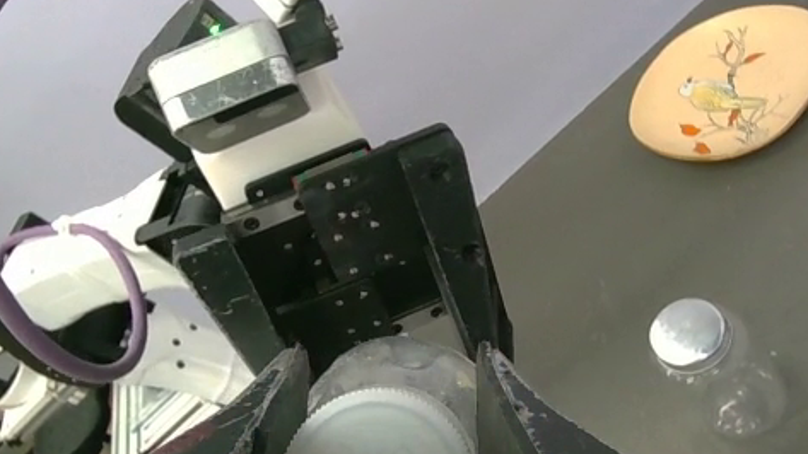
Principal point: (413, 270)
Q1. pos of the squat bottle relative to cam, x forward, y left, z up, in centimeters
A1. [45.3, -20.4, -6.6]

